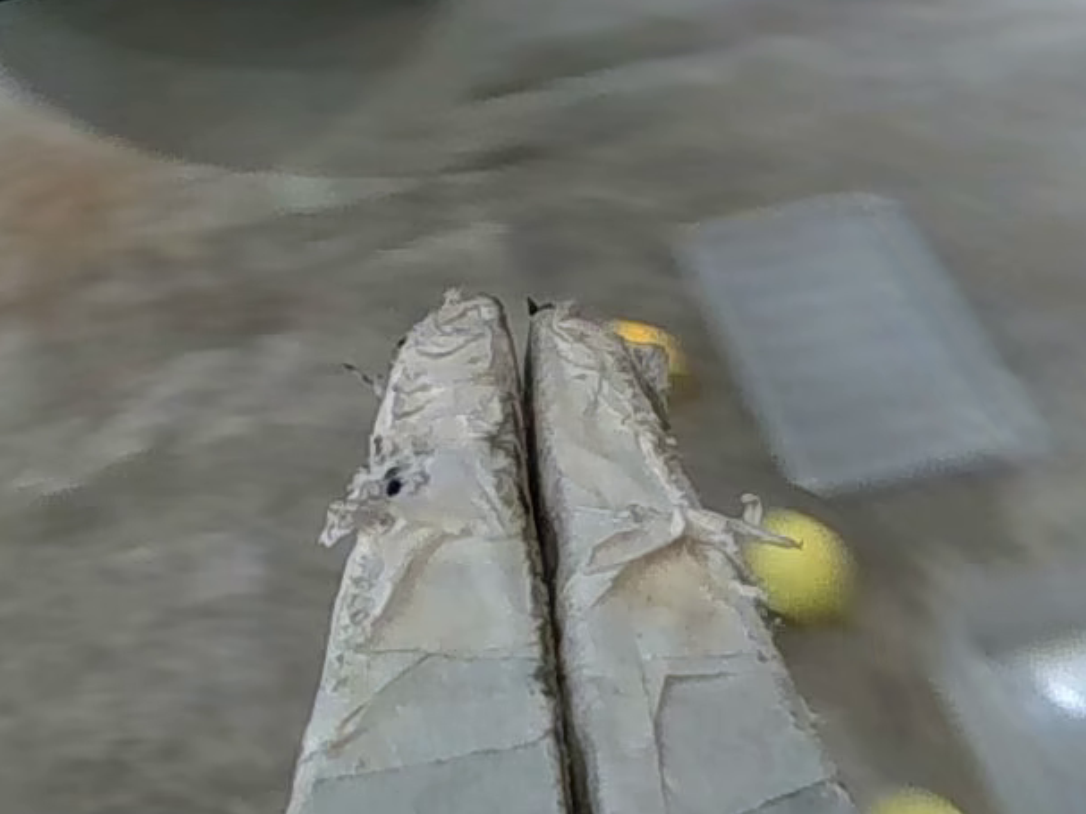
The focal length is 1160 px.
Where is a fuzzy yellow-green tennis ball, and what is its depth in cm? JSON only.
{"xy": [807, 573], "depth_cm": 73.7}
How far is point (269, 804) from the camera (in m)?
0.731
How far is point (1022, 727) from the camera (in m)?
0.725
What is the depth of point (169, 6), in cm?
125.9
